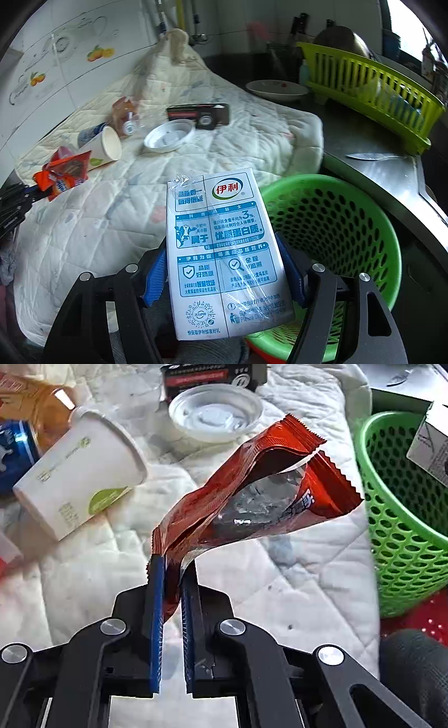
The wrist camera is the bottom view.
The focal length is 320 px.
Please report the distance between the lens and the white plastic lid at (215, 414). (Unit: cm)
Estimated at 31.0 centimetres.

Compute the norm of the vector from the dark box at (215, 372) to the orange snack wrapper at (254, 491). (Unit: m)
The distance is about 0.278 metres.

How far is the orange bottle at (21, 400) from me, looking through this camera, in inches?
About 9.7 inches from the camera.

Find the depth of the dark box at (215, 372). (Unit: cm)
31.9 centimetres.

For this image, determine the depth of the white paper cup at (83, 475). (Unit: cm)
Around 19.4 centimetres.

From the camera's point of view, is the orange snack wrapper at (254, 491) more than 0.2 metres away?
No

